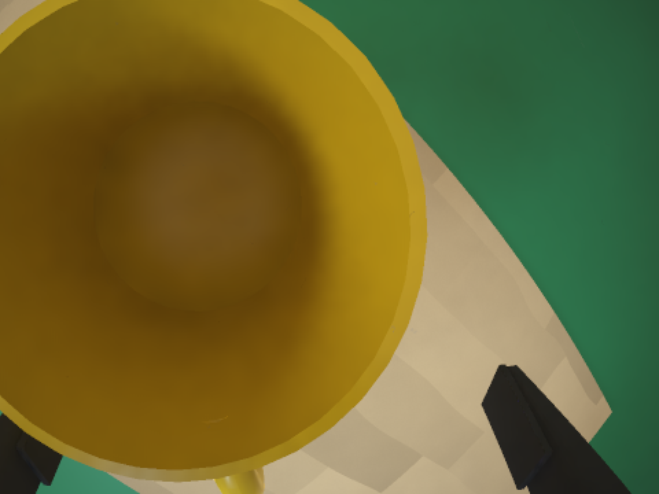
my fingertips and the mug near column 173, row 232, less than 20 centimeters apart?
Yes.
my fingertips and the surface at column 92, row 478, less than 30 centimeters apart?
Yes.
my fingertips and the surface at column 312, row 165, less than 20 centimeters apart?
Yes.
